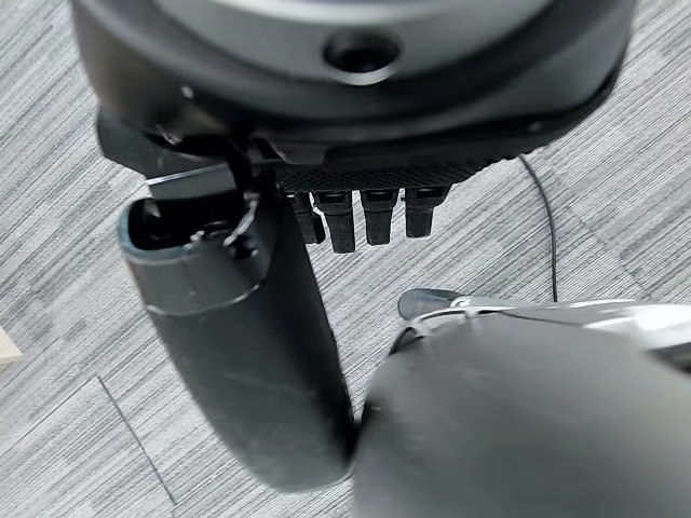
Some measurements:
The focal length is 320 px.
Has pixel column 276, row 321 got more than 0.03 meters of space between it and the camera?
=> Yes.
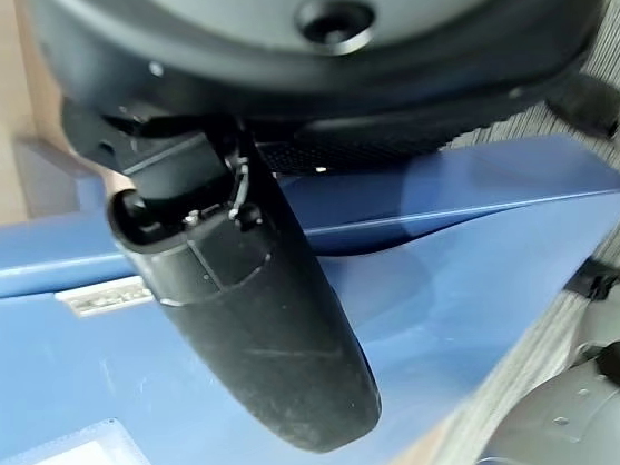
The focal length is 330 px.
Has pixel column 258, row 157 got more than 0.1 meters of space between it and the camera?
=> No.
